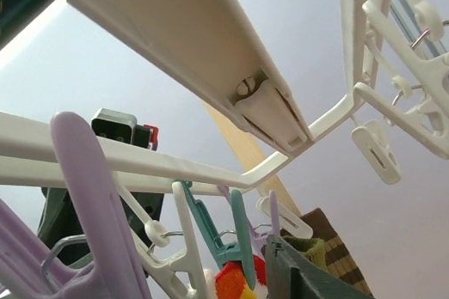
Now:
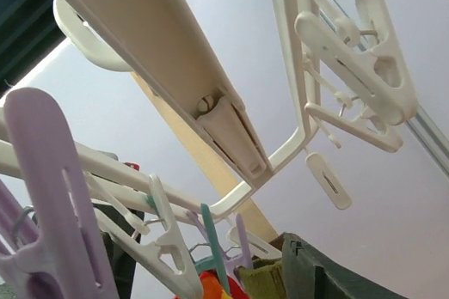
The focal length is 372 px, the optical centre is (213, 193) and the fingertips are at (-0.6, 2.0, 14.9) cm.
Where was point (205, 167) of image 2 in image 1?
[225, 130]
